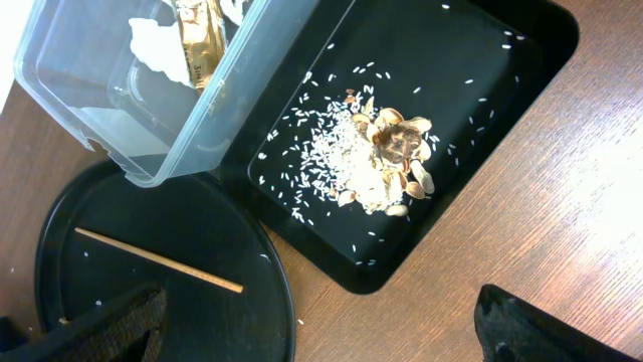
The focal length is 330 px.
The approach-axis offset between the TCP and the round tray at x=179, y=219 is two hundred forty-eight millimetres.
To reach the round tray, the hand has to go left.
